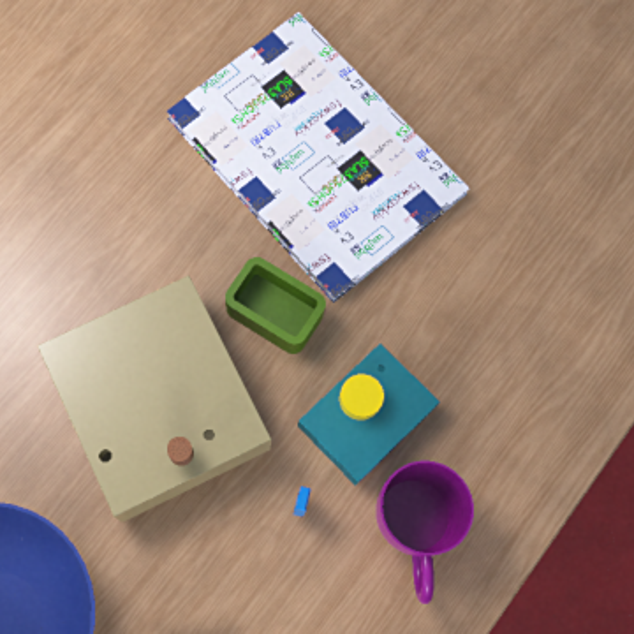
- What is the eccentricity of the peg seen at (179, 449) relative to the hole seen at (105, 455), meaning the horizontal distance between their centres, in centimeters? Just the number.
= 6.3
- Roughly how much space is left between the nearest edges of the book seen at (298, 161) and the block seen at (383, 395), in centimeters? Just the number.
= 5.8
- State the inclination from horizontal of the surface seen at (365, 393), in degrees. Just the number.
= 0
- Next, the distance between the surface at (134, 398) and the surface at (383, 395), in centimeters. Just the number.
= 20.9
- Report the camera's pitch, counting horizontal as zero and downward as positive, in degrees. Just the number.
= 74
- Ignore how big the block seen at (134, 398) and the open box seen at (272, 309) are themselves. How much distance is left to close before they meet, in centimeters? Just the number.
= 2.0
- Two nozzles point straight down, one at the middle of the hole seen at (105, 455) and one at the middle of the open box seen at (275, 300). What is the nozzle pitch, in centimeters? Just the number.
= 19.9
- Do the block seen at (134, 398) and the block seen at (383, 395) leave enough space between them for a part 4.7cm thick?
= nope
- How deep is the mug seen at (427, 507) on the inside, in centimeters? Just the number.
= 6.9
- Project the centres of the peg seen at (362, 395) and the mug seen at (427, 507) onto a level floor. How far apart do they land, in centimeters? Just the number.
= 10.6
